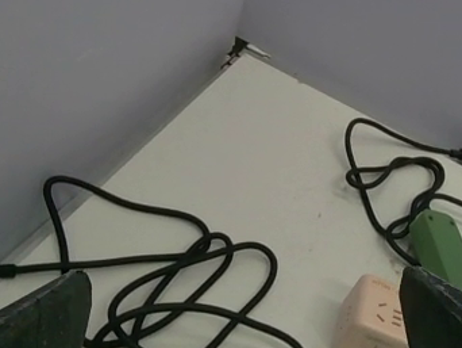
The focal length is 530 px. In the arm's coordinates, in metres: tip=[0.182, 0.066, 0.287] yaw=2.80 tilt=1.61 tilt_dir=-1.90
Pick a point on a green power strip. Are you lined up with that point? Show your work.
Green power strip: at (437, 244)
Where the gripper would land if lowered straight down: below the image
Gap right in the image ≈ 0.253 m
Gap up in the image ≈ 0.247 m
Image right, in the arm's axes = (cos(yaw), sin(yaw)) = (cos(2.80), sin(2.80)) = (-0.942, 0.335)
Image up, in the arm's axes = (-sin(yaw), cos(yaw)) = (-0.335, -0.942)
Move = gap right × image right + gap up × image up = 0.253 × (-0.942, 0.335) + 0.247 × (-0.335, -0.942) = (-0.321, -0.148) m
Target = tip + move = (0.182, 0.066) + (-0.321, -0.148) = (-0.139, -0.082) m
Distance to move = √((-0.321)² + (-0.148)²) = 0.353 m
Lined up (within 0.02 m)? 0.353 ≥ 0.02, so no
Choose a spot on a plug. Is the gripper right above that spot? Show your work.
Plug: at (370, 328)
Where the gripper would land if lowered straight down: below the image
Gap right in the image ≈ 0.159 m
Gap up in the image ≈ 0.133 m
Image right, in the arm's axes = (cos(yaw), sin(yaw)) = (cos(2.80), sin(2.80)) = (-0.942, 0.335)
Image up, in the arm's axes = (-sin(yaw), cos(yaw)) = (-0.335, -0.942)
Move = gap right × image right + gap up × image up = 0.159 × (-0.942, 0.335) + 0.133 × (-0.335, -0.942) = (-0.194, -0.072) m
Target = tip + move = (0.182, 0.066) + (-0.194, -0.072) = (-0.012, -0.006) m
Distance to move = √((-0.194)² + (-0.072)²) = 0.207 m
Lined up (within 0.02 m)? 0.207 ≥ 0.02, so no
